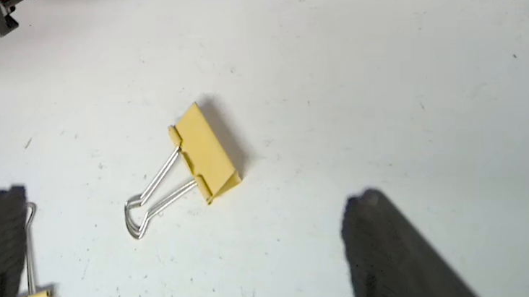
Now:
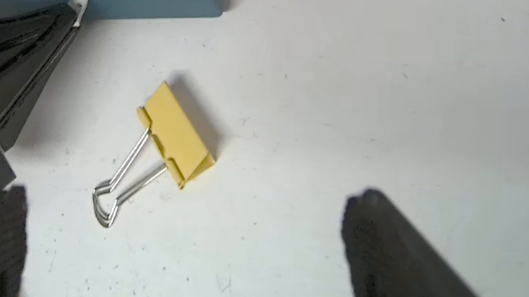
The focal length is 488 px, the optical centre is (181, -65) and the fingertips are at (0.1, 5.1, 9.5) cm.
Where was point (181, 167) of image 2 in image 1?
[210, 183]
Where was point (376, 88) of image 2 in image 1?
[394, 116]
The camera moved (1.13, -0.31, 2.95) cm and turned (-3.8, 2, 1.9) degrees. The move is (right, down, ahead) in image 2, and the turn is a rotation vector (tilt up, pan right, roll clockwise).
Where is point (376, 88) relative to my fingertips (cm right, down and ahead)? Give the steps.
In image 1: (394, 116)
Lens distortion: small, but non-square pixels can throw off triangulation
Estimated depth ≈ 27.7 cm
Right of the camera ≈ 11.1 cm
Down from the camera ≈ 8.1 cm
Offset = (right, down, depth) - fingertips = (11.1, 8.1, 27.7) - (0.1, 5.1, 9.5) = (11.0, 3.0, 18.2) cm
Between the fingers? no
